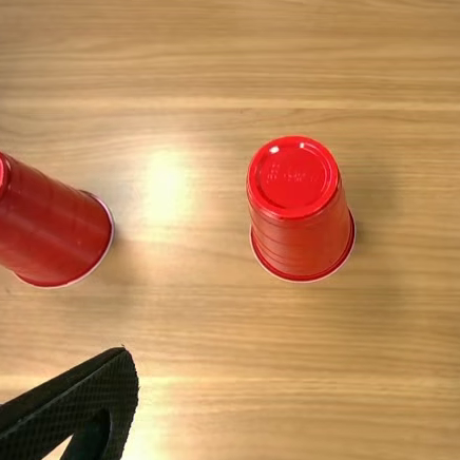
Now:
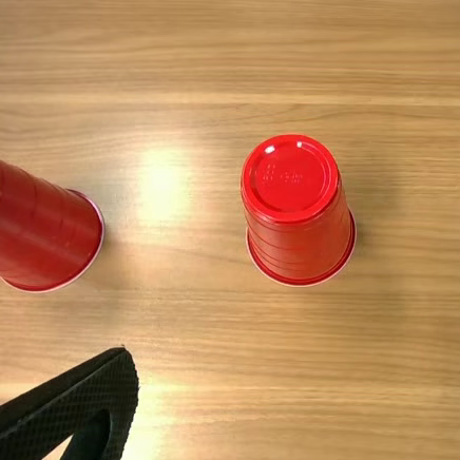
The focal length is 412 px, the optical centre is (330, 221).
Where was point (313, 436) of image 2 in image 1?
[315, 425]
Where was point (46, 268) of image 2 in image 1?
[59, 265]
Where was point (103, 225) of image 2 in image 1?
[113, 224]
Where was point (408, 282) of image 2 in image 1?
[405, 278]
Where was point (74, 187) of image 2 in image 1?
[85, 188]
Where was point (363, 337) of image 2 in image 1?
[362, 330]
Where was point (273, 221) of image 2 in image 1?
[277, 217]
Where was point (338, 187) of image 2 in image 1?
[338, 186]
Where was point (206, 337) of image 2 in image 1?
[211, 330]
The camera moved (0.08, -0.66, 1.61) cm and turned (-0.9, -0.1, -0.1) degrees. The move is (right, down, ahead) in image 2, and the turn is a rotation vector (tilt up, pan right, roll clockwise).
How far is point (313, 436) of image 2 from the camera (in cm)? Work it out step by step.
Match in image 1: (315, 425)
Lens distortion: small
Without the rotation = (315, 425) rotated by (0.9, 0.1, 0.1) degrees = (315, 417)
Disparity in y = 417 - 436 = -19 px
Pixels from centre = 417 - 221 = 196 px
Depth = (focal length * move down - pixels from centre * move ahead) / disparity = (412 * (-0.66) - 196 * 1.61) / (-19) = (-271.92 - 315.56) / (-19) = -587.48 / (-19) = 30.9 cm
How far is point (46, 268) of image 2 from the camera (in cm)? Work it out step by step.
Match in image 1: (59, 265)
Lens distortion: small
Without the rotation = (59, 265) rotated by (0.9, 0.1, 0.1) degrees = (60, 258)
Disparity in x = 60 - 46 = 14 px
Pixels from centre = 60 - 330 = -270 px
Depth = (focal length * move right - pixels from centre * move ahead) / disparity = (412 * 0.08 - (-270) * 1.61) / 14 = (32.96 - (-434.7)) / 14 = 467.66 / 14 = 33.4 cm
